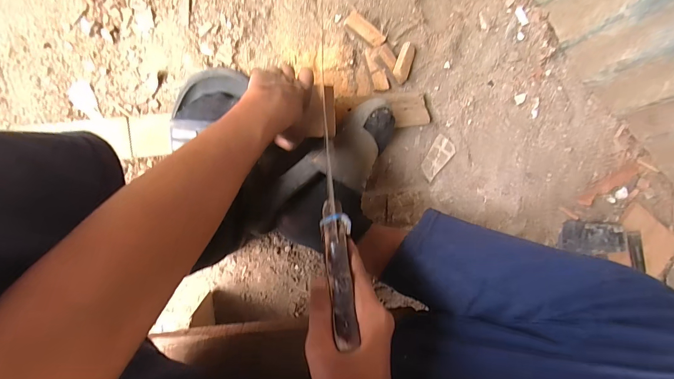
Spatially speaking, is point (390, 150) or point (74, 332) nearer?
point (74, 332)

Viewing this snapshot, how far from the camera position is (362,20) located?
21.11 inches

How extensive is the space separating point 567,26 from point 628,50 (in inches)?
3.91

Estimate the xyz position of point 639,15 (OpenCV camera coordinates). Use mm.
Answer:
(446, -257, 489)

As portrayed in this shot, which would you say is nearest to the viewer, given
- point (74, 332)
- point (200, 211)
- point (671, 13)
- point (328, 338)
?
point (74, 332)

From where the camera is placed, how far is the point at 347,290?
0.915 ft

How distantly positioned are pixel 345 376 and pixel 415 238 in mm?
218

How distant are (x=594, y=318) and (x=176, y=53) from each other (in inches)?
23.99

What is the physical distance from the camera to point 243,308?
516 millimetres

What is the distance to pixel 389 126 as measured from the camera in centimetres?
47.2

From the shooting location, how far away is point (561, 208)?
0.627 m

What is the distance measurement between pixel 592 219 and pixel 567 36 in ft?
1.113

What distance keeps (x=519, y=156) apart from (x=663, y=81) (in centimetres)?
23.1

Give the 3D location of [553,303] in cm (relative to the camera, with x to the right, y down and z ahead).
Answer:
(21.5, 11.3, 32.9)

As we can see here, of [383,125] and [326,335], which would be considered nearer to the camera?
[326,335]

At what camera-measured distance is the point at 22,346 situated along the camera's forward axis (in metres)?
0.127

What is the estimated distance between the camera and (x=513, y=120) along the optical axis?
1.999 ft

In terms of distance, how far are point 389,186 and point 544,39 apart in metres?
0.399

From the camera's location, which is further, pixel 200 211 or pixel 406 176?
pixel 406 176

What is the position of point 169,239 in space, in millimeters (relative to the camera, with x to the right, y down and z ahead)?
(-99, 30, 196)

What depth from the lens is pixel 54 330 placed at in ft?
0.445

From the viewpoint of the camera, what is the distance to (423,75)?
57.2 cm

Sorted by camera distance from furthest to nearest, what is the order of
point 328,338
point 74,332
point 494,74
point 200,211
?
1. point 494,74
2. point 328,338
3. point 200,211
4. point 74,332
